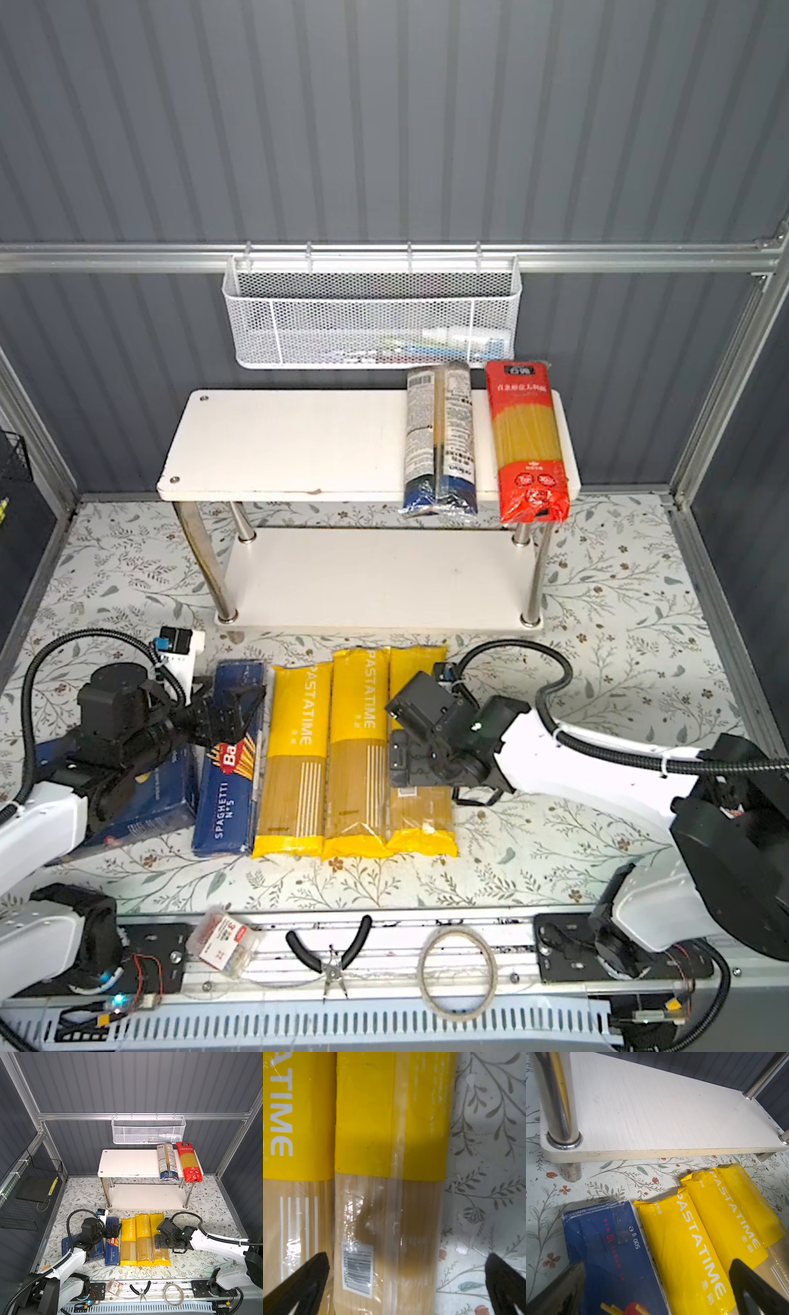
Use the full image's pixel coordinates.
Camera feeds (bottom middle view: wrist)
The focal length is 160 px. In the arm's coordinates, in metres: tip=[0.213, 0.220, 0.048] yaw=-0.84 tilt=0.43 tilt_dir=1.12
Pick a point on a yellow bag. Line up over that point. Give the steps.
Yellow bag: pixel (384, 1118)
Going straight down, the gripper lands at: (407, 1250)
Offset right in the picture ≈ -0.014 m
Offset up in the picture ≈ 0.080 m
Picture right, in the arm's axes = (cos(yaw), sin(yaw)) = (cos(-0.84), sin(-0.84)) = (0.667, -0.745)
Picture up, in the arm's axes = (-sin(yaw), cos(yaw)) = (0.745, 0.667)
Move = offset right * picture right + offset up * picture up = -0.014 * (0.667, -0.745) + 0.080 * (0.745, 0.667) = (0.050, 0.064) m
Target = tip + move = (0.213, 0.220) + (0.050, 0.064) = (0.263, 0.284) m
Length of the move = sqrt(0.050^2 + 0.064^2) = 0.081 m
Lined up before the move (within 0.02 m)? 0.081 >= 0.02, so no
